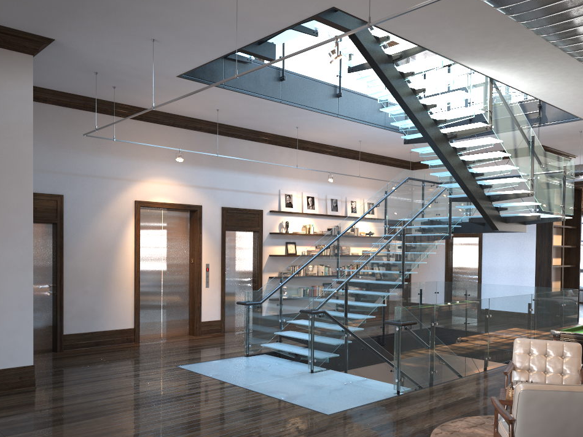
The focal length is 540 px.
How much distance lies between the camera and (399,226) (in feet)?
30.9

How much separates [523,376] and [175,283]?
7287 mm

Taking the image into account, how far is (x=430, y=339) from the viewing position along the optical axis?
7.13 meters

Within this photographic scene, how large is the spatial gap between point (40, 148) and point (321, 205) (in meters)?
6.64

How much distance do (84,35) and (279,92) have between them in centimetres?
371

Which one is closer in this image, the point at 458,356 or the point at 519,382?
the point at 519,382

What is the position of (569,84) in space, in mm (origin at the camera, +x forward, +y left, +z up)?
(8537, -4274, 2057)

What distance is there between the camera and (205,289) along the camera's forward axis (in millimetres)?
11256

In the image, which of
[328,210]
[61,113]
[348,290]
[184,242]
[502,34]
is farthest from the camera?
[328,210]

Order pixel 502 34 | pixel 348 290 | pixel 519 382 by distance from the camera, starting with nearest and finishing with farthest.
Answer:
pixel 519 382
pixel 502 34
pixel 348 290

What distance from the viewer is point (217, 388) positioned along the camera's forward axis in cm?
686

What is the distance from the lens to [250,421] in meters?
5.52

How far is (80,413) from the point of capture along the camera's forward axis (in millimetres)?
5766

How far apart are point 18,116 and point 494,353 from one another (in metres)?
7.46

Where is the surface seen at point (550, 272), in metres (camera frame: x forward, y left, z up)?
(13.03, -6.25, -1.31)

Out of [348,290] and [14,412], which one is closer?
[14,412]

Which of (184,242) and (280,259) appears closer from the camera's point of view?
(184,242)

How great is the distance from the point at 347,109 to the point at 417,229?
9.46ft

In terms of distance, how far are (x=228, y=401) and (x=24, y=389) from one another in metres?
2.65

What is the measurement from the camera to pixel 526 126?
30.4ft

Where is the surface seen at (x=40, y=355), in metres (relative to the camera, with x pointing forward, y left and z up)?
(8.97, 4.18, -2.27)

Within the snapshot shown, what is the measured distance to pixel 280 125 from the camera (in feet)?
38.0

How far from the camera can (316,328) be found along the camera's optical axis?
7890mm
